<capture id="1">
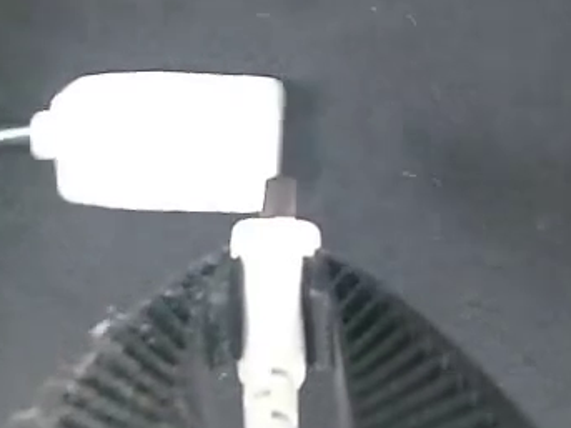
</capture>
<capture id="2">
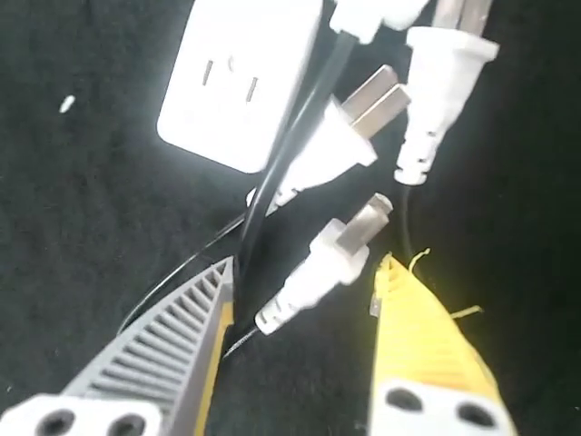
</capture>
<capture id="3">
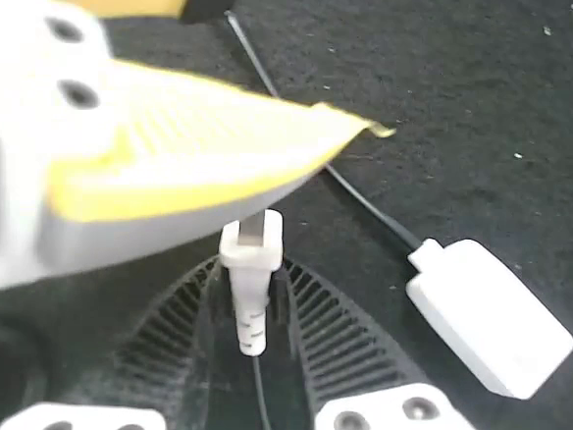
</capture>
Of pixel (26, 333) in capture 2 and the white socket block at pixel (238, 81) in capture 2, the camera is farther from pixel (26, 333) in capture 2.
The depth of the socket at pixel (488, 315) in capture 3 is 14.8 cm.
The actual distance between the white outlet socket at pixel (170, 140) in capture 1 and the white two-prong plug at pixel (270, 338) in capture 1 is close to 6.9 cm.
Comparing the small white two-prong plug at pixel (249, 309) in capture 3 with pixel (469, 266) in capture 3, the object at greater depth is pixel (469, 266) in capture 3.
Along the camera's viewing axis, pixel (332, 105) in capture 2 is 10.1 cm out.
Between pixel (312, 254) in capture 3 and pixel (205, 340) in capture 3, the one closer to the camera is pixel (205, 340) in capture 3.
